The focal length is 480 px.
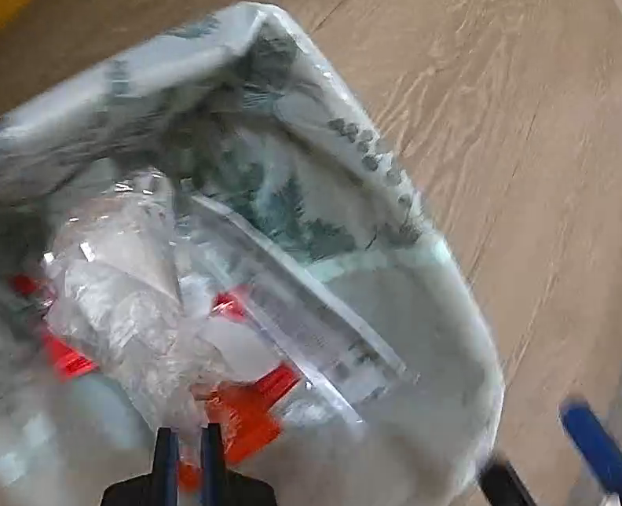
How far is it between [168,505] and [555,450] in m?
0.65

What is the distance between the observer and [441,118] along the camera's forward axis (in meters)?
0.51

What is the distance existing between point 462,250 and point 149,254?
0.40 m

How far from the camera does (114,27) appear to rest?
33.9cm

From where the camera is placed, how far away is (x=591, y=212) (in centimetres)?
65.3

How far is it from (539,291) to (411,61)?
30.9 cm

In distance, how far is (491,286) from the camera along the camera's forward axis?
0.52 m

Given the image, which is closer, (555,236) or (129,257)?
(129,257)

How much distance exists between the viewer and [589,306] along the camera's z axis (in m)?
0.62

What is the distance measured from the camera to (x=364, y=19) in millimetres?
479

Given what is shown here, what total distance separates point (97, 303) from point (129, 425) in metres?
0.05

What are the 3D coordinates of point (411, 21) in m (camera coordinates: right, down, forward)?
(0.131, -0.269, 0.515)

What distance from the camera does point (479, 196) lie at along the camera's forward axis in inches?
20.74

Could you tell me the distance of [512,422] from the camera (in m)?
0.52

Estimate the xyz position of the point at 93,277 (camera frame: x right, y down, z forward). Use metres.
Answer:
(-0.071, 0.007, 0.147)

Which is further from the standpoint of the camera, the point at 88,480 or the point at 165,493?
the point at 88,480

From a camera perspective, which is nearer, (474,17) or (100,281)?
(100,281)
